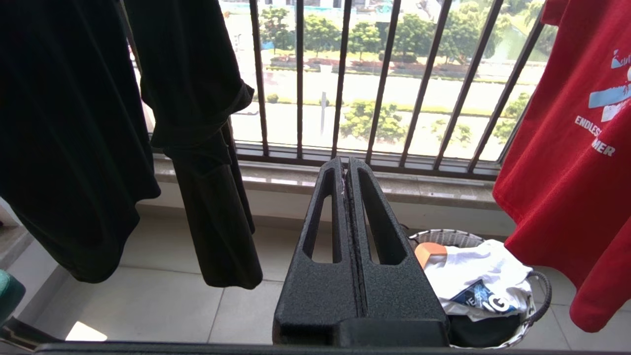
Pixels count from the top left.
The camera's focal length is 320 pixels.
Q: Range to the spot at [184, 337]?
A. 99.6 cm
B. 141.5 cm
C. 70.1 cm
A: A. 99.6 cm
